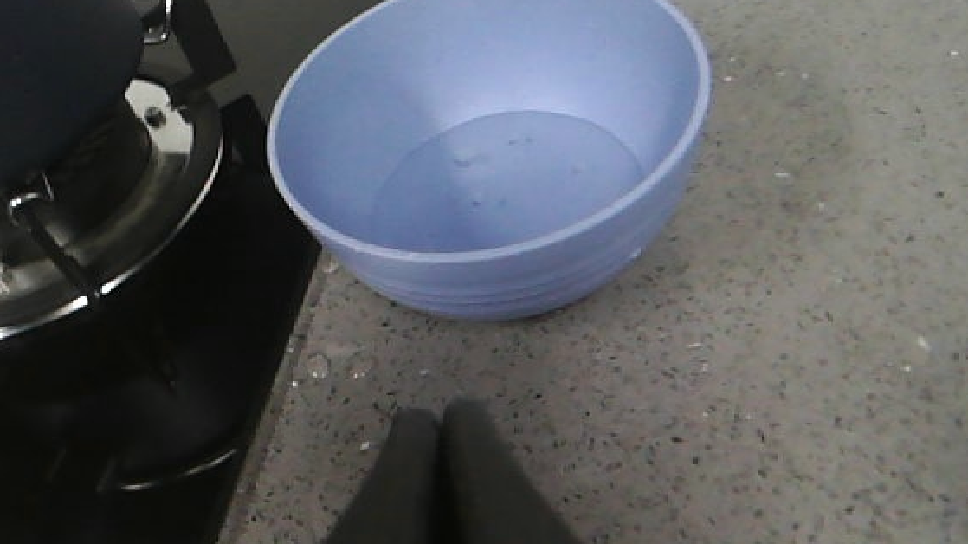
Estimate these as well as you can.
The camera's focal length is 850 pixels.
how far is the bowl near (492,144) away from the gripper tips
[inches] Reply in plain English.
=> Straight-line range from the fingertips to the bowl near (492,144): 9.9 inches.
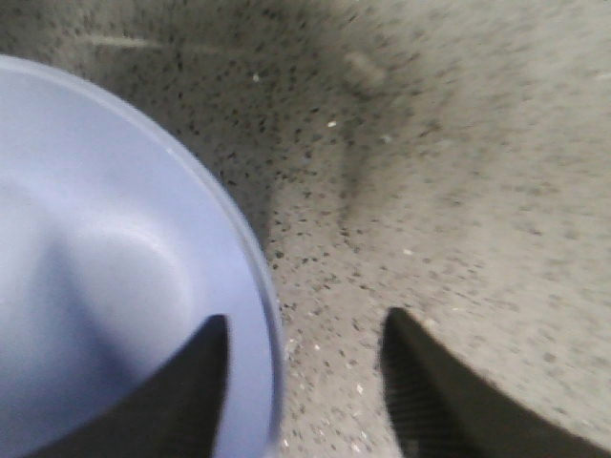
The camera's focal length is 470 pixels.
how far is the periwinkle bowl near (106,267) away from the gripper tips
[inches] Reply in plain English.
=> Straight-line range from the fingertips to the periwinkle bowl near (106,267): 3.7 inches.
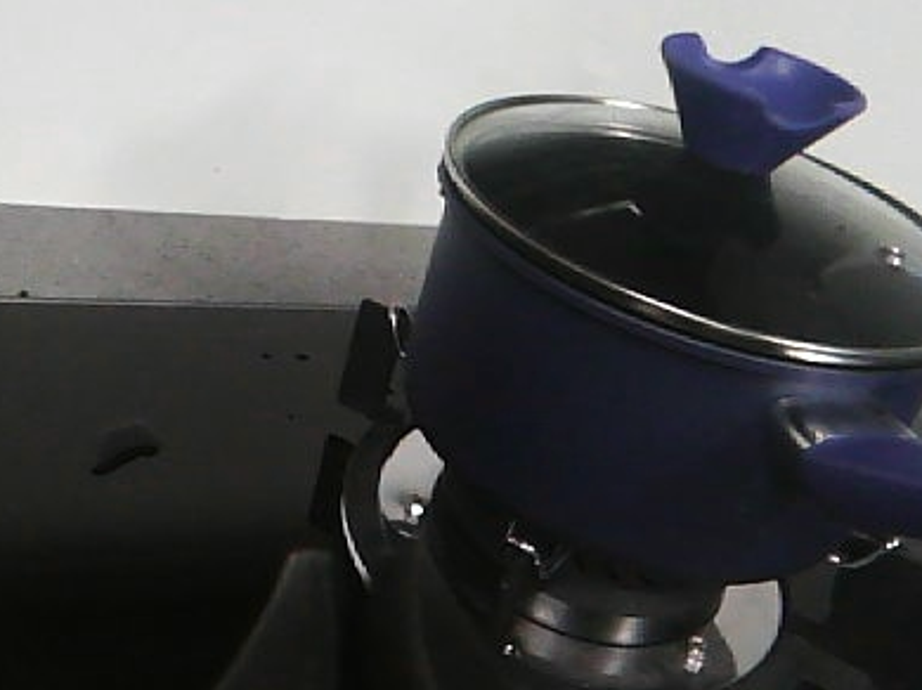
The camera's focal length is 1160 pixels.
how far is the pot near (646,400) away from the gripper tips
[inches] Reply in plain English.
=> Straight-line range from the fingertips to the pot near (646,400): 8.0 inches.
